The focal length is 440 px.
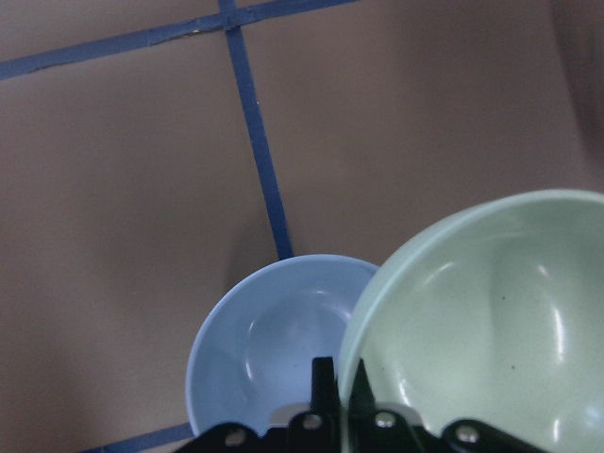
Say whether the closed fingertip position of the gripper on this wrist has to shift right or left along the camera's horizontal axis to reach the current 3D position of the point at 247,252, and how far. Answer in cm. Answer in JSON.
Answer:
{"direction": "left", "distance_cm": 4.6}

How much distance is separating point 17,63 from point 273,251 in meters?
0.186

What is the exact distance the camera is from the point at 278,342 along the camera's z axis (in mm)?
264

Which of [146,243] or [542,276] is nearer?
[542,276]

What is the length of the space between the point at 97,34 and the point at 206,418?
0.226 meters

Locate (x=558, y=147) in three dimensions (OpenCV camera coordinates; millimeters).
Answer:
(163, -50, 280)

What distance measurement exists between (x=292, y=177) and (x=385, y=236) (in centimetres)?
6.9

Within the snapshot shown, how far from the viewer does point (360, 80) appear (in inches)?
10.58

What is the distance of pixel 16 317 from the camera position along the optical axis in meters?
0.264

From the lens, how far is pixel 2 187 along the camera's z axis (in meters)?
0.258

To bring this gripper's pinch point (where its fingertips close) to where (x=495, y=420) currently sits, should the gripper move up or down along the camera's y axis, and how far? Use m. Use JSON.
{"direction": "down", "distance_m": 0.025}

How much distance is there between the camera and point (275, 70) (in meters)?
0.265

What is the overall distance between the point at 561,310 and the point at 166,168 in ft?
0.714

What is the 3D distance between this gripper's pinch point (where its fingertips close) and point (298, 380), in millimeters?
113

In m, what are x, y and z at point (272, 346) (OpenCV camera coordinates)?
(-0.019, 0.072, 0.263)

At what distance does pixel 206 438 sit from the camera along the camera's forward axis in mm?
106

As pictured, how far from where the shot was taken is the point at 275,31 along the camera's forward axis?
26.3 cm

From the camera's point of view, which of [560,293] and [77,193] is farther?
[77,193]

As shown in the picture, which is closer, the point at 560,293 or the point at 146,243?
the point at 560,293

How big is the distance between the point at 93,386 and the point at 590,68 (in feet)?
1.216

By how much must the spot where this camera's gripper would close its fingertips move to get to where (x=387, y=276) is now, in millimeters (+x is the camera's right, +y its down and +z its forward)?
(20, -39, 5)

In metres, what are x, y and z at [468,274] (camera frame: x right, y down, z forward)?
(0.066, 0.019, 0.176)

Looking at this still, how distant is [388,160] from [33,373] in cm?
25.4

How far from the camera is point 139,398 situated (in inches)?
10.73

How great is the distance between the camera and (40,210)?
261 mm
